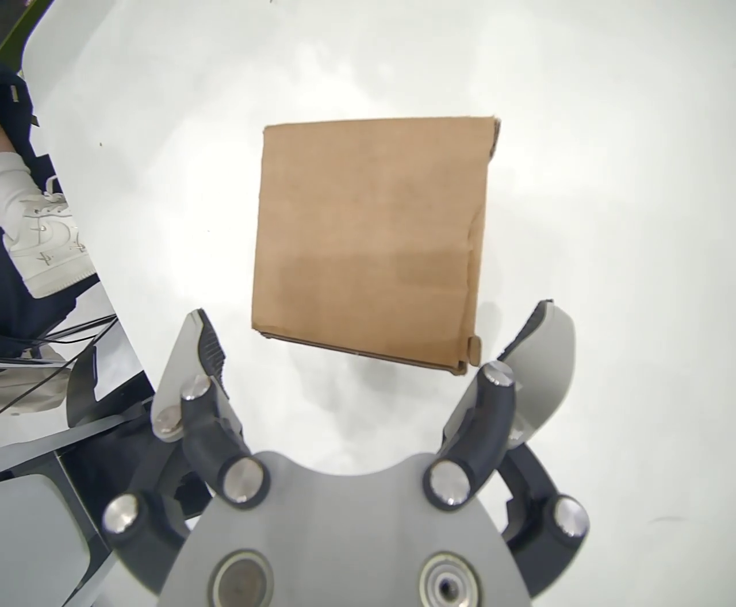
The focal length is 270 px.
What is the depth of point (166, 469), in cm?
7.0
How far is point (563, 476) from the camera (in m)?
0.16
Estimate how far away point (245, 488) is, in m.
0.05
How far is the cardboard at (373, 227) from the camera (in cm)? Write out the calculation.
Actual size ≈ 7.9 cm
Edges: (363, 354), (382, 119)
Apparent size = √((382 − 363)² + (354 − 119)²) = 236 px
Depth = focal length × actual size ÷ apparent size = 270 × 7.9 ÷ 236 = 9.0 cm
